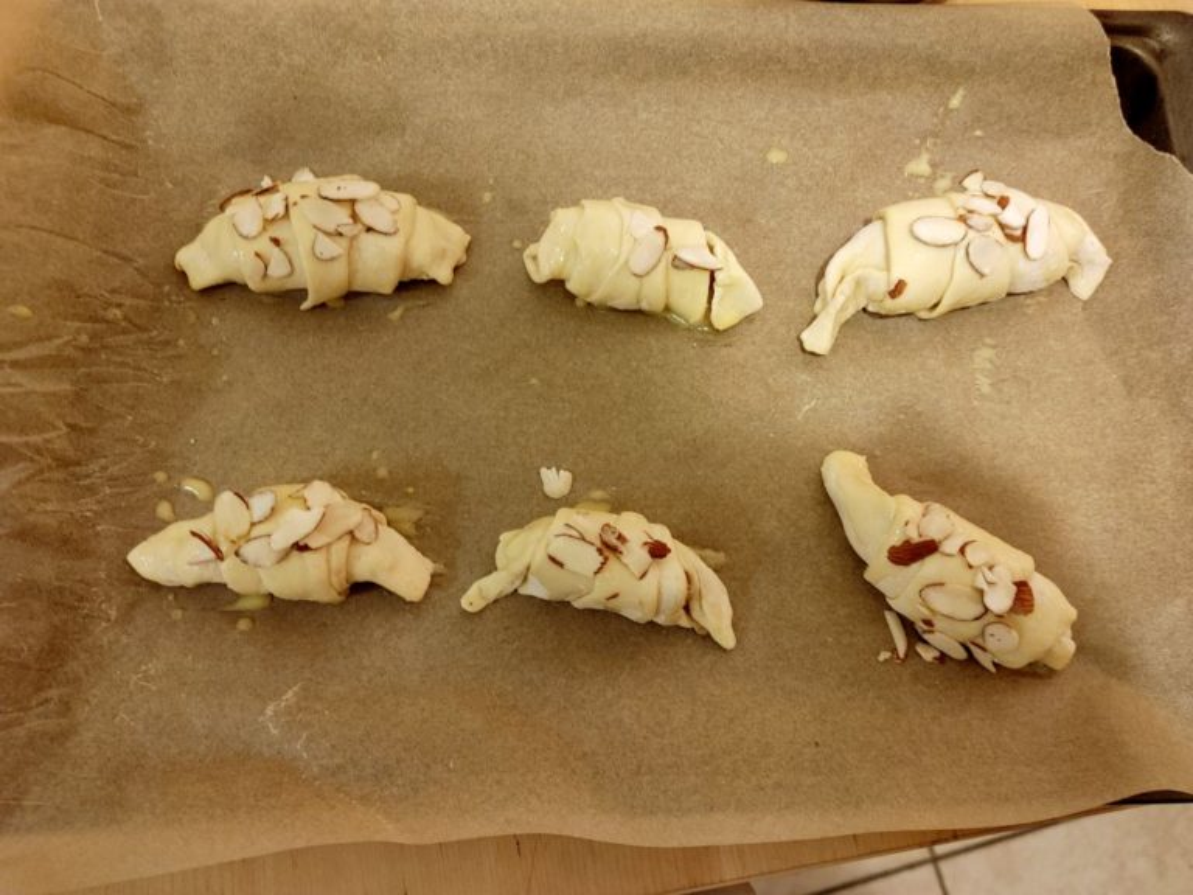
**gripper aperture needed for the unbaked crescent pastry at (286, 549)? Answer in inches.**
1.6in

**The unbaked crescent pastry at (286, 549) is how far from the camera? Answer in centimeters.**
43.6cm

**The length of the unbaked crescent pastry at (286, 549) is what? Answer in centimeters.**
10.8cm

